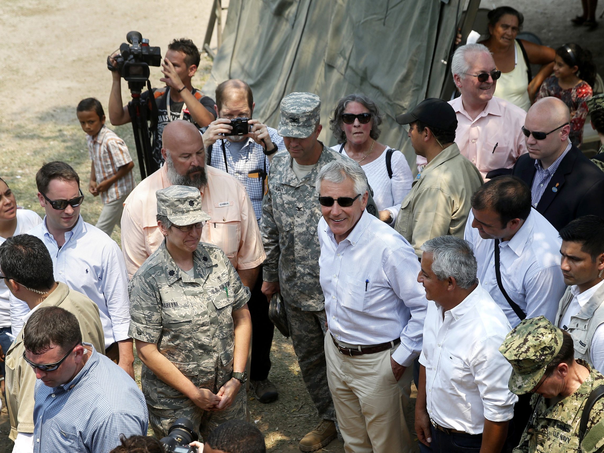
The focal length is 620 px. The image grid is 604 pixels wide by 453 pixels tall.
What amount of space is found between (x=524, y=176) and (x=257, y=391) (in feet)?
8.43

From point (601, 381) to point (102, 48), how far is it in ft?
45.7

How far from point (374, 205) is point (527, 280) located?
3.81 feet

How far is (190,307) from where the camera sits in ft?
10.7

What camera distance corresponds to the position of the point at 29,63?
542 inches

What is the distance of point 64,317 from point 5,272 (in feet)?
2.42

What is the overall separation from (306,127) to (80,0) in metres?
15.7

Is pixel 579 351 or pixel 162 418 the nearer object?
pixel 579 351

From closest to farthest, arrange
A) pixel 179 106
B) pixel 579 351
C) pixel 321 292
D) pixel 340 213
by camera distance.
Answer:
1. pixel 579 351
2. pixel 340 213
3. pixel 321 292
4. pixel 179 106

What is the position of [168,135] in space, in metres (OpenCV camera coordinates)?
(-0.83, -0.56, 3.88)

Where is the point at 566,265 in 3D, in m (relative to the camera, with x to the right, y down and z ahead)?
(1.25, 0.18, 2.94)

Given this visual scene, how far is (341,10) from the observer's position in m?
7.75

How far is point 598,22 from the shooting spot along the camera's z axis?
36.8ft

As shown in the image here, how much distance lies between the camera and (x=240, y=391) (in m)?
3.65

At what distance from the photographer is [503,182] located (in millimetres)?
3161

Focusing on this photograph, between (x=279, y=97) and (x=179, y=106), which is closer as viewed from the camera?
(x=179, y=106)

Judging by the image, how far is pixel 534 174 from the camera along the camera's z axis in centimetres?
391

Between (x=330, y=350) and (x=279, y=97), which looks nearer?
(x=330, y=350)

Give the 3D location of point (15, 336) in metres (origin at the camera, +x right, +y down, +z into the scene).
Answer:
(-1.75, 0.67, 3.80)

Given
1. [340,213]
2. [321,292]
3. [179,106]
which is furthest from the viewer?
[179,106]

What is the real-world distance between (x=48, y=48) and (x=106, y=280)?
41.1 ft

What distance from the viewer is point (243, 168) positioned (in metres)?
4.66

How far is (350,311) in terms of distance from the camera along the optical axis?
349cm
